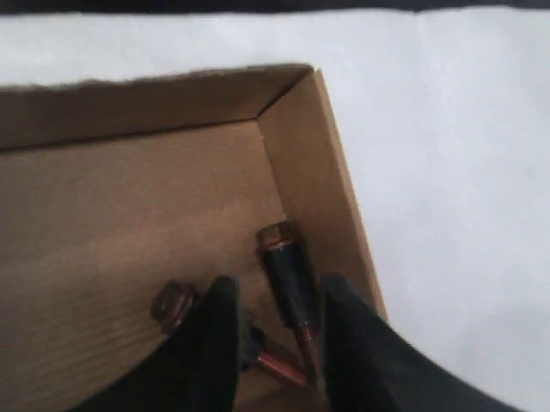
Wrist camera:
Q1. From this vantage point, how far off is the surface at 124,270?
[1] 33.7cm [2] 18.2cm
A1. [2]

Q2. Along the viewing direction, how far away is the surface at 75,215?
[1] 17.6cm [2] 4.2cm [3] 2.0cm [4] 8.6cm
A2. [1]

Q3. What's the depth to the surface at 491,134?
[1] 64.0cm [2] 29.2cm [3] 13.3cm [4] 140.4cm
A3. [2]

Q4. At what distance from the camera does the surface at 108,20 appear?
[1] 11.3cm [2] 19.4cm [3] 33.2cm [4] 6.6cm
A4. [2]

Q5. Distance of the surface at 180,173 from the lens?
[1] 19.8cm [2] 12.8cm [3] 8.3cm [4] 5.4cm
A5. [1]

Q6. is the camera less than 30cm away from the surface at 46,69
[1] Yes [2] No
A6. [1]

